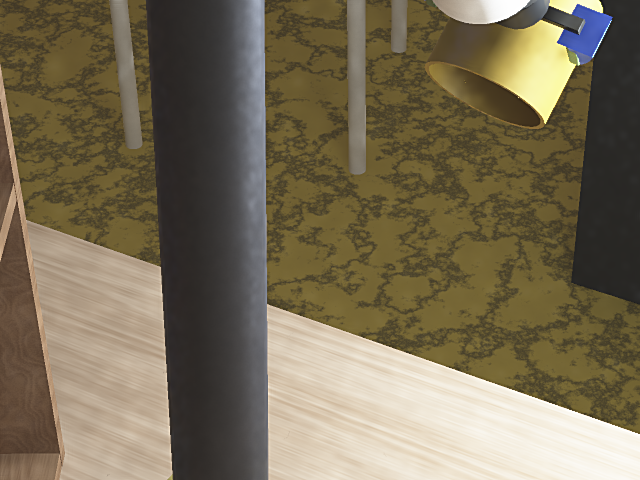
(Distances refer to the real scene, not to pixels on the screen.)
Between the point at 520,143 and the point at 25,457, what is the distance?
1594mm

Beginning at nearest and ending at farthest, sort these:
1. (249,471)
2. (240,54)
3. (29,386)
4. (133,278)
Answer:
(240,54) < (249,471) < (29,386) < (133,278)

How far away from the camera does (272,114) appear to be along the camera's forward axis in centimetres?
275.8

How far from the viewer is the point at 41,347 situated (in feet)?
3.782

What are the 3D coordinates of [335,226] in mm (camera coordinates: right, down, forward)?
(24, -21, 2510)

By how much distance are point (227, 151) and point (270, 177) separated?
1880 millimetres

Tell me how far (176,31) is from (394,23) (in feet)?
7.218

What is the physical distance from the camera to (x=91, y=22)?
301.2 cm

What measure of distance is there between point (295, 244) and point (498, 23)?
59.70 inches

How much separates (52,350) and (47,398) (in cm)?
15.2

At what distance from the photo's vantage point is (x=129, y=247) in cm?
247.8

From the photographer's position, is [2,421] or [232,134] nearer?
[232,134]

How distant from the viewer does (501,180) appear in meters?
2.596

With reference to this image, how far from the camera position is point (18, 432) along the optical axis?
120.6 cm

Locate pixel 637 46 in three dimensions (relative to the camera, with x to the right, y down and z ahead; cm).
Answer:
(41.3, -25.2, 210.2)

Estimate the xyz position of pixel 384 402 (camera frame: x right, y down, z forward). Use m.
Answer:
(0.051, 0.128, 1.276)

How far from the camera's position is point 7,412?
119.3 centimetres

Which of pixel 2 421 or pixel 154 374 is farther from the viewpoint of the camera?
pixel 154 374

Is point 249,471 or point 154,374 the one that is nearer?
point 249,471

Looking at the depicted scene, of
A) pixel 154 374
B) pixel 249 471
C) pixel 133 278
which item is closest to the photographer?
pixel 249 471

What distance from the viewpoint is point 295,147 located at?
268.0 centimetres

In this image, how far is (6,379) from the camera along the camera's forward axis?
1.173 meters

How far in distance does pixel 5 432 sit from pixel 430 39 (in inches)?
73.21
